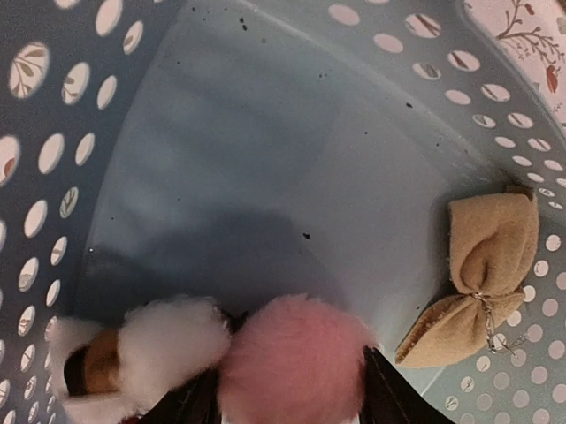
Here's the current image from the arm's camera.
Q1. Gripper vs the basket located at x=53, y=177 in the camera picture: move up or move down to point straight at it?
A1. Up.

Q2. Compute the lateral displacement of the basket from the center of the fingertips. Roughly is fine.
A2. 5 cm left.

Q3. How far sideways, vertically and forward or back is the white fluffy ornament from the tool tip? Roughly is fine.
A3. 3 cm left; 2 cm up; 1 cm back.

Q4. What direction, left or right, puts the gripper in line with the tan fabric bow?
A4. Right.

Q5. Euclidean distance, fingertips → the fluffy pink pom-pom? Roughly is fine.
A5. About 2 cm.

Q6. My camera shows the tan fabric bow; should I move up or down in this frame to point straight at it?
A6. Up.

